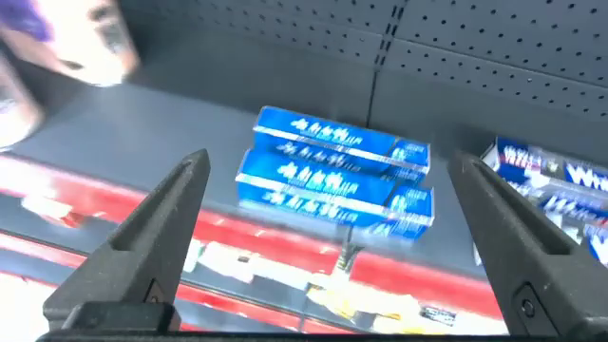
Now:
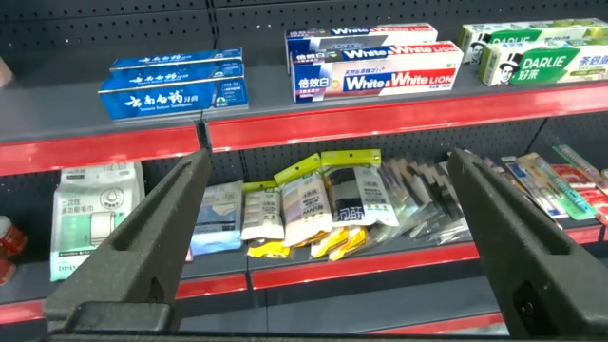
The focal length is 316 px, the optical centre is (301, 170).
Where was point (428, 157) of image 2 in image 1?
hidden
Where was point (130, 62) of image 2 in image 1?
[281, 121]
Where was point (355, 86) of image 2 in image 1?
hidden
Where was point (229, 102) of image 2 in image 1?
[393, 231]
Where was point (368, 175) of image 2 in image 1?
hidden
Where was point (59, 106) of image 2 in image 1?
[178, 139]
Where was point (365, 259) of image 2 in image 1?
out of view
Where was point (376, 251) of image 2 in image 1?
out of view
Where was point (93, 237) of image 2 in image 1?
hidden
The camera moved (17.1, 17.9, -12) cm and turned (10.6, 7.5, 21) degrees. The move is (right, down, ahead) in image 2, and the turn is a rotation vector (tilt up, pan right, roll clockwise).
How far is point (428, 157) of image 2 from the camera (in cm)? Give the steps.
Same point in image 1: hidden, so can't triangulate
Estimated depth: about 87.2 cm
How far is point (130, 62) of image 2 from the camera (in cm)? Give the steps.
Same point in image 1: (281, 121)
Lens distortion: small
Without the rotation = (281, 121) rotated by (-10.6, -7.5, -21) degrees = (234, 196)
Parallax in y = 196 - 62 = 134 px
Pixels from centre = 196 - 170 = 26 px
Depth = (focal length * move down - pixels from centre * move ahead) / parallax = (316 * 17.9 - 26 * (-12)) / 134 = (5656.4 - (-312)) / 134 = 5968.4 / 134 = 44.5 cm
